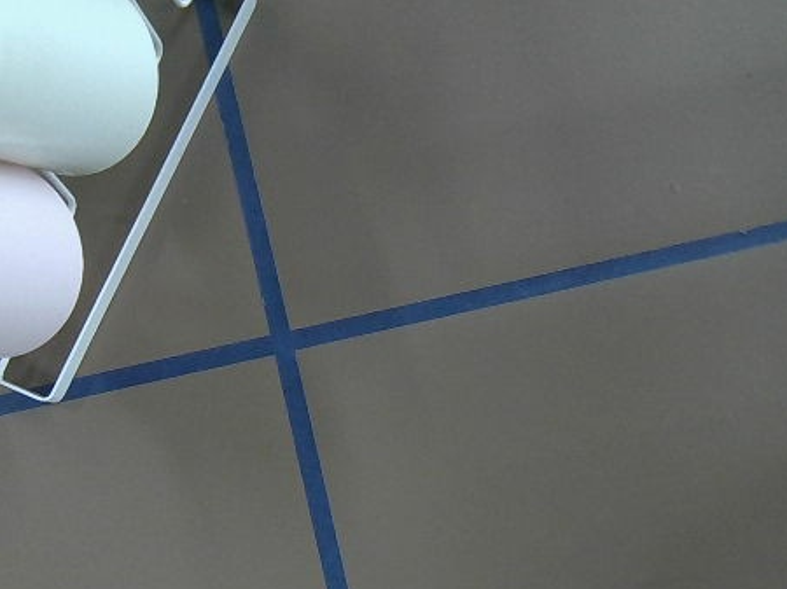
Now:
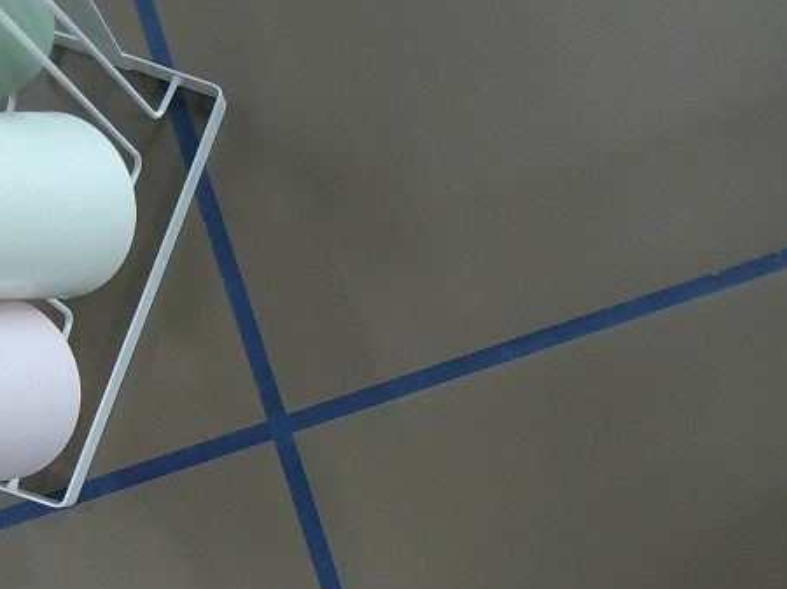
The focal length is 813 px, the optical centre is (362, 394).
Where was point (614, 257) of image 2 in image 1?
[642, 204]
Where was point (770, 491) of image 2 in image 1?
[774, 457]
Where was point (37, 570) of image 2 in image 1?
[16, 465]
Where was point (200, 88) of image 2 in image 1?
out of view
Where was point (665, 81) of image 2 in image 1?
[712, 28]
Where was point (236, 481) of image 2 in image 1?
[232, 394]
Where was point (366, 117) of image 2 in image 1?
[402, 32]
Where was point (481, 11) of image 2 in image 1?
out of view
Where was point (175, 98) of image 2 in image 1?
out of view
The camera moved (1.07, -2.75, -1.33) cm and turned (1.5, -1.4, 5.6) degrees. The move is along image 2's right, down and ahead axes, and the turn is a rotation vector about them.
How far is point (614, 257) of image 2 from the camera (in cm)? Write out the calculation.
Match in image 1: (642, 204)
Lens distortion: small
Corrected for the turn = (642, 204) rotated by (-1.5, 1.4, -5.6) degrees = (644, 197)
Parallax in y = 197 − 257 = -60 px
Pixels from centre = 197 − 394 = -197 px
Depth = (focal length × move down − pixels from centre × move ahead) / parallax = (813 × (-2.75) − (-197) × (-1.33)) / (-60) = (-2235.75 − 262.01) / (-60) = -2497.76 / (-60) = 41.6 cm
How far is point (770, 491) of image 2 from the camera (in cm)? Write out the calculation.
Match in image 1: (774, 457)
Lens distortion: small
Corrected for the turn = (774, 457) rotated by (-1.5, 1.4, -5.6) degrees = (805, 437)
Parallax in y = 437 − 491 = -54 px
Pixels from centre = 437 − 394 = 43 px
Depth = (focal length × move down − pixels from centre × move ahead) / parallax = (813 × (-2.75) − 43 × (-1.33)) / (-54) = (-2235.75 − (-57.19)) / (-54) = -2178.56 / (-54) = 40.3 cm
